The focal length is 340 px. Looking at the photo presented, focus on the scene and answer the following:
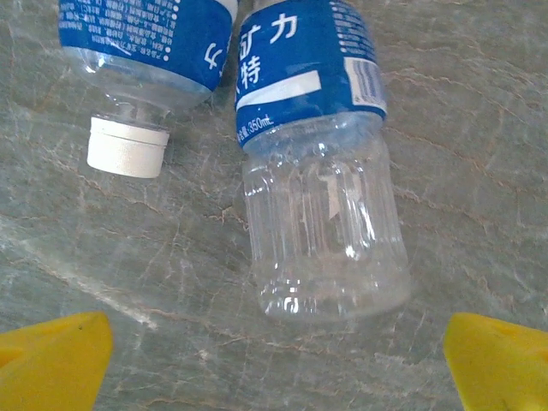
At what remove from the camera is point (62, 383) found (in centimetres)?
7.4

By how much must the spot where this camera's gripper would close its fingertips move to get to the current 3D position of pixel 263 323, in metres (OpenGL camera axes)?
(-0.009, -0.036, -0.104)

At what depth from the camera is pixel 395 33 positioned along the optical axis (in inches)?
7.13

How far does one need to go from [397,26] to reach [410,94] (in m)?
0.04

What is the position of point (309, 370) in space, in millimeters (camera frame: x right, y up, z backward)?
(20, -103, -205)

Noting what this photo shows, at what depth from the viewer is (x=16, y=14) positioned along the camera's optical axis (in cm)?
16.3

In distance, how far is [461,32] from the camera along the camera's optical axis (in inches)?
7.26

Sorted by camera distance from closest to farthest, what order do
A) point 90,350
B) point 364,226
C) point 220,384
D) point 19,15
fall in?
point 90,350 < point 364,226 < point 19,15 < point 220,384

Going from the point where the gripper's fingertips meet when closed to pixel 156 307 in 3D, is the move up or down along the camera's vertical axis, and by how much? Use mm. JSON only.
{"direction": "down", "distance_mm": 25}

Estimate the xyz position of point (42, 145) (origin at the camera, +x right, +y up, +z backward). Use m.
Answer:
(-0.122, 0.029, -0.172)

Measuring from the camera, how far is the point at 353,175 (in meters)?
0.12

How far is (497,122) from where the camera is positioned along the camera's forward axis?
194mm

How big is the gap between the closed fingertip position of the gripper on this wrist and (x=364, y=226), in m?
0.05

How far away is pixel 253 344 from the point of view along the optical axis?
19.9 cm

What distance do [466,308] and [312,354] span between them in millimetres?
101

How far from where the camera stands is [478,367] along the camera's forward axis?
8.0 centimetres

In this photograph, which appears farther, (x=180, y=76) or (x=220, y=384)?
(x=220, y=384)

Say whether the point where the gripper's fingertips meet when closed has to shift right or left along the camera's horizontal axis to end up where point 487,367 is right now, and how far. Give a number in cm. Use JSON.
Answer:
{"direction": "right", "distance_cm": 4.8}

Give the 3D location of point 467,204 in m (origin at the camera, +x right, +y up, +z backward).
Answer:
(0.114, -0.001, -0.199)

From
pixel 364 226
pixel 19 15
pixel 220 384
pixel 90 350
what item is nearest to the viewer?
pixel 90 350

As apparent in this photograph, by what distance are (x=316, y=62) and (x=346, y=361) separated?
175 millimetres

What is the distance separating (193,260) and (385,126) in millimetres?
132

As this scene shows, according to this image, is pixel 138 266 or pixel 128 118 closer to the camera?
pixel 128 118

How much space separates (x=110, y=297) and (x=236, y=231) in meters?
0.08

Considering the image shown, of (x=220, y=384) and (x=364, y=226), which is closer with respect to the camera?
(x=364, y=226)

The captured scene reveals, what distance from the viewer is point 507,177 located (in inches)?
7.84

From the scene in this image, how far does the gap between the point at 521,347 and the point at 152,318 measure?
6.92 inches
